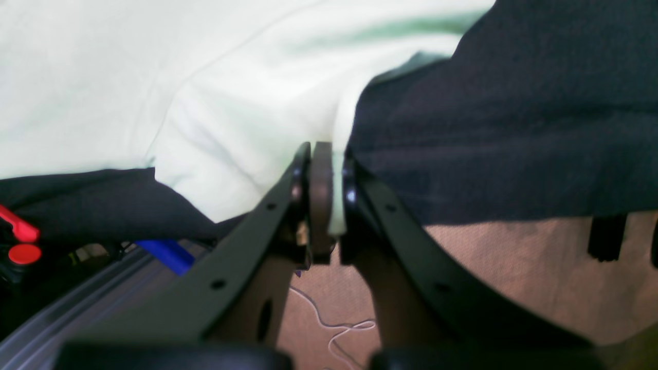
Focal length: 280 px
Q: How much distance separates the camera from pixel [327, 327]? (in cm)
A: About 112.3 cm.
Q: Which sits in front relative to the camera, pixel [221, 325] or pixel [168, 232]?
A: Pixel [221, 325].
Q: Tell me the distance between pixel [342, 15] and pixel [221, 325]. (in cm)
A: About 14.5 cm.
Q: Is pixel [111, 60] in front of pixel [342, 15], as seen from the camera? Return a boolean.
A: False
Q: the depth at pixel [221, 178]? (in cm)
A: About 16.6 cm.
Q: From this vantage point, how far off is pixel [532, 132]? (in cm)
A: About 15.6 cm.
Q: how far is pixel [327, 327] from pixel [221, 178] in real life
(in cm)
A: About 111.6 cm.
